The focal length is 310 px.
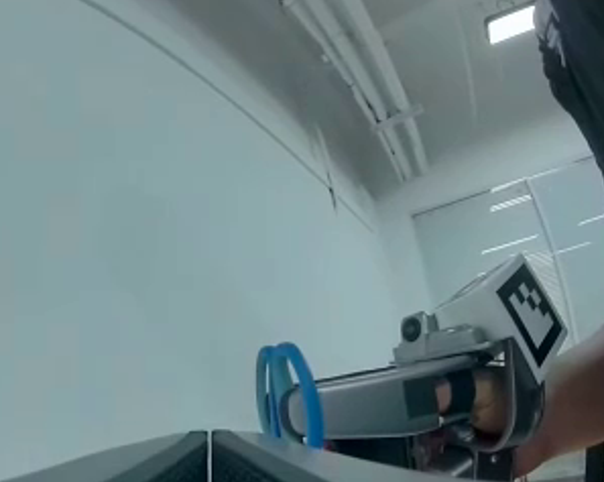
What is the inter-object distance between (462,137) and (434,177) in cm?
50.4

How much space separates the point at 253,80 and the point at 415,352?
4.882ft

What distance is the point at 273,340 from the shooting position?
0.842 m

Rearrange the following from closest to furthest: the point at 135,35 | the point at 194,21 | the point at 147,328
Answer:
the point at 147,328, the point at 135,35, the point at 194,21

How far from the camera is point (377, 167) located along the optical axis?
3052 mm

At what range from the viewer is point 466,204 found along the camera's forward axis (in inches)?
106.39

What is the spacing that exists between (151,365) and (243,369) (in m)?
0.265

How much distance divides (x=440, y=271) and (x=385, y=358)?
43.94 inches

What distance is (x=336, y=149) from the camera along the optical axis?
2324mm

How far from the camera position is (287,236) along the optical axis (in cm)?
113.5

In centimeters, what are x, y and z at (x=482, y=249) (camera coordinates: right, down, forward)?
(151.2, 3.5, 254.8)

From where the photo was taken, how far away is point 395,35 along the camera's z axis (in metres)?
2.375

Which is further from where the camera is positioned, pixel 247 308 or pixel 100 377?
pixel 247 308

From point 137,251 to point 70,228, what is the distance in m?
0.140

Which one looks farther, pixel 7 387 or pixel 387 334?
pixel 387 334

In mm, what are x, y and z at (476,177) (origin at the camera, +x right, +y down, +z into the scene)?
(1543, -569, 2706)

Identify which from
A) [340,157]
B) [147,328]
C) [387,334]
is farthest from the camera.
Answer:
[340,157]

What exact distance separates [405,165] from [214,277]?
246.7 centimetres

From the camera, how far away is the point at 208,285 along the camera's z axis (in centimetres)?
68.0

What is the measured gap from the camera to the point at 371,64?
1.808 metres

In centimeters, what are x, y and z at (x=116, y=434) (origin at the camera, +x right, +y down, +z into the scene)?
(-28.2, 30.9, 36.5)

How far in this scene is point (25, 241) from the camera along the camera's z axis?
1.136 ft

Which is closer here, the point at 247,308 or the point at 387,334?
the point at 247,308
